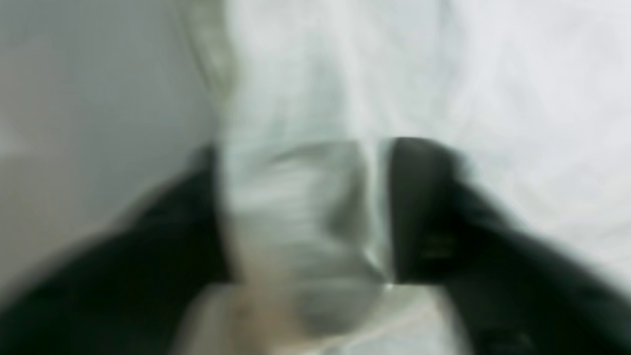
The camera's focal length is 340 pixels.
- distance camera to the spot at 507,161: 14.6 cm
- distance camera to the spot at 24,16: 8.9 cm
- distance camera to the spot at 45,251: 9.1 cm
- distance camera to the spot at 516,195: 14.7 cm
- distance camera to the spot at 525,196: 14.9 cm
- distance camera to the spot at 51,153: 9.1 cm
